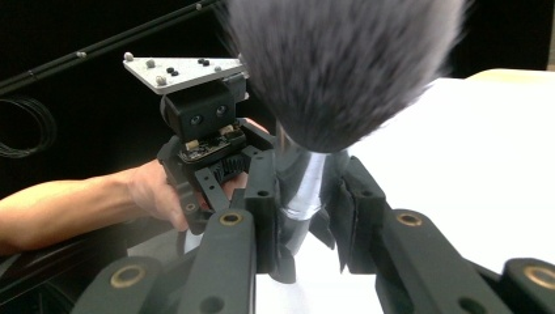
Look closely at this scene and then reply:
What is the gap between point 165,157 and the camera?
0.21m

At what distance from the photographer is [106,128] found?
87.9 cm

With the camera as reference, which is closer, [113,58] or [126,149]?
[113,58]

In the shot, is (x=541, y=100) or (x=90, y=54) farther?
(x=90, y=54)

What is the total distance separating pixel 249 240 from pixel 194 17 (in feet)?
3.23

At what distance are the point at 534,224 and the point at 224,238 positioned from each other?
254mm

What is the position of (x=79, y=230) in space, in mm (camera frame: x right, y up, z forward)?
(-232, -88, 331)

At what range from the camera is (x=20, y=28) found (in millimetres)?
736

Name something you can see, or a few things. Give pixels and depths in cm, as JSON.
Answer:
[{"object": "shiny metal collar", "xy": [301, 187], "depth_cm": 8.5}]

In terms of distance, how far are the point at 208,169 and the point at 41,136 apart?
2.947 ft

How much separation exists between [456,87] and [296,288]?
1.394 ft

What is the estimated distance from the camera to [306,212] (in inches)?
3.84

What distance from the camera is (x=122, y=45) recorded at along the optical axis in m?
0.83

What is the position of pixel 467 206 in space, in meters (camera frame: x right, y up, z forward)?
(0.168, -0.044, 0.248)

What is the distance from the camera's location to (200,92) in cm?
20.6

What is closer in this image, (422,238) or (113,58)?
(422,238)

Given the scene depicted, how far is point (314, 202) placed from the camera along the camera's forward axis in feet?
0.30

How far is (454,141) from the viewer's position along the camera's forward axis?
1.105 ft
